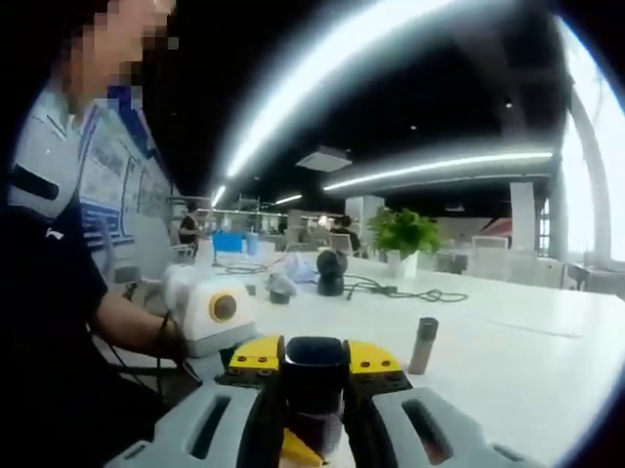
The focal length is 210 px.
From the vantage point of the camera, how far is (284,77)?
5.800 ft

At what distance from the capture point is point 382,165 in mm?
4146

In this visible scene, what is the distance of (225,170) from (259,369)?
17.440ft

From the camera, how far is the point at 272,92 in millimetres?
2026

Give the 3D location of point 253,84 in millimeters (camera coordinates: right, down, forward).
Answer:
(-824, -1856, 1840)

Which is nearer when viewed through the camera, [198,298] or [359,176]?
[198,298]

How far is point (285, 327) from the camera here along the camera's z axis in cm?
37.6

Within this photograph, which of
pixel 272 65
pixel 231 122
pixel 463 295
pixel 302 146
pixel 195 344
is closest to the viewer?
pixel 195 344

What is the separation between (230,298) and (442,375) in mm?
288

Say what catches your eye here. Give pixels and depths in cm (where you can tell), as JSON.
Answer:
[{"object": "black cable", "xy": [410, 292]}, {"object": "black cap", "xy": [314, 363], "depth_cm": 7.8}, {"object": "potted plant", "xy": [405, 234], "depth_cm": 81.0}]

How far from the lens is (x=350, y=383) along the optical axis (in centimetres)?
6.4

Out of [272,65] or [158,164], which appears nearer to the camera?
[272,65]

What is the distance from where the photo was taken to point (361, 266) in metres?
1.136

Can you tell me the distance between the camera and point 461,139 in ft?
8.222

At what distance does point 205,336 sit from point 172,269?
0.236 feet

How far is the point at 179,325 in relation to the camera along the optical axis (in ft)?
0.420

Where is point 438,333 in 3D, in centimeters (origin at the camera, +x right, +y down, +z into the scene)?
(23.3, 18.9, 33.5)

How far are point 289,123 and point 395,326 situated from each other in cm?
318.0
